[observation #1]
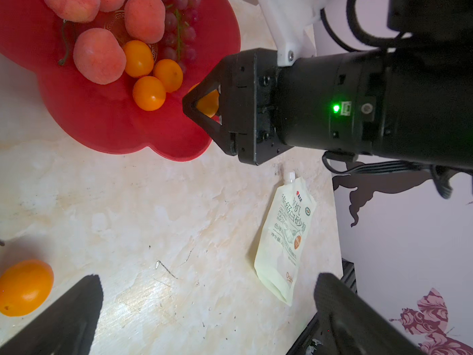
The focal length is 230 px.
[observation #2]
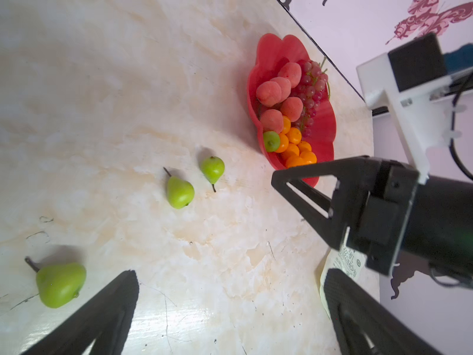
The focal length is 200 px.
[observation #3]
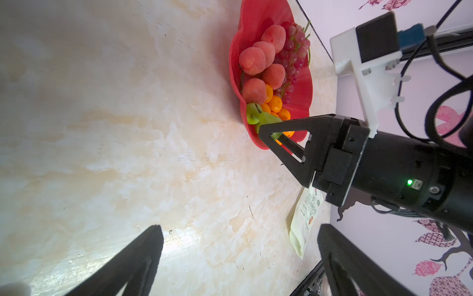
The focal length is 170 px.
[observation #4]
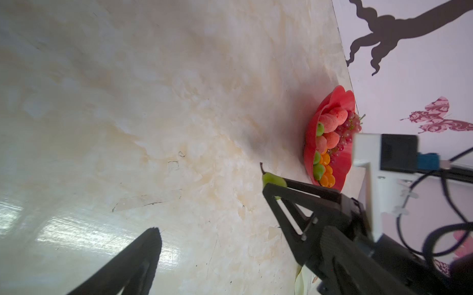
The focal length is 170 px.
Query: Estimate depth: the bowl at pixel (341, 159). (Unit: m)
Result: 0.470
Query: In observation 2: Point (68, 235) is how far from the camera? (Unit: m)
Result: 0.175
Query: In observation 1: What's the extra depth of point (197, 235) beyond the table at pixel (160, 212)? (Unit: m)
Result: 0.039
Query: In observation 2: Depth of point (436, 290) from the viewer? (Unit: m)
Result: 0.605
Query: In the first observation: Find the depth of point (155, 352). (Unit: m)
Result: 0.239
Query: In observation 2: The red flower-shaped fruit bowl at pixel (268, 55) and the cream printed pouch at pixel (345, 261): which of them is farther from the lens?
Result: cream printed pouch
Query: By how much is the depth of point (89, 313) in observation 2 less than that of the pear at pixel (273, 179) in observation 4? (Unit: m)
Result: 0.143
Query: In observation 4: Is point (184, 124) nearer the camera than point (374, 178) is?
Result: No
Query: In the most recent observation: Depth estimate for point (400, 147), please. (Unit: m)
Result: 0.142
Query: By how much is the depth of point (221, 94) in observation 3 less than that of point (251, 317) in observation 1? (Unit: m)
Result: 0.110
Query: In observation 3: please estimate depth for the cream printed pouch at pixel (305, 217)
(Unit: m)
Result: 0.451
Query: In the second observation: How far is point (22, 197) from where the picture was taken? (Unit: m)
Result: 0.158
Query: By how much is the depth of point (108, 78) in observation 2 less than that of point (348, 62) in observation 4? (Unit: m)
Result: 0.324
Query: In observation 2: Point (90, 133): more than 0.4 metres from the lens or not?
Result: No
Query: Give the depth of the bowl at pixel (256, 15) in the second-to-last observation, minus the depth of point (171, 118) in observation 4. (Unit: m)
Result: 0.060
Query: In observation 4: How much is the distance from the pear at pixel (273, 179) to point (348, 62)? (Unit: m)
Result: 0.528
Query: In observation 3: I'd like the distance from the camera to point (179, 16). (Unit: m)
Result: 0.200
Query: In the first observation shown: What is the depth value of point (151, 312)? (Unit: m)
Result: 0.236
